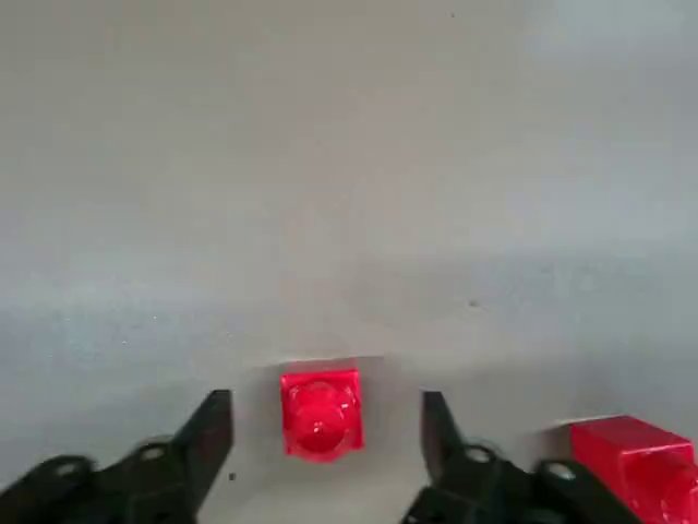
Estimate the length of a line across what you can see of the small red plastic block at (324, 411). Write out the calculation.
Physical size ≈ 3.2 cm
Edges: (281, 414), (361, 409)
Size in the image = √((361 − 281)² + (414 − 409)²) = 80 px
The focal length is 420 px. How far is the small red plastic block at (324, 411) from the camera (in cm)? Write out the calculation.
Depth = focal length × physical size ÷ size in the image = 420 × 3.2 ÷ 80 = 16.8 cm
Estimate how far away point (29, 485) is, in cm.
9.1
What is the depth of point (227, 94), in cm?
21.7
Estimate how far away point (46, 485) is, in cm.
9.1
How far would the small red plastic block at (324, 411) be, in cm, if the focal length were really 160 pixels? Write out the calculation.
Depth = focal length × physical size ÷ size in the image = 160 × 3.2 ÷ 80 = 6.4 cm
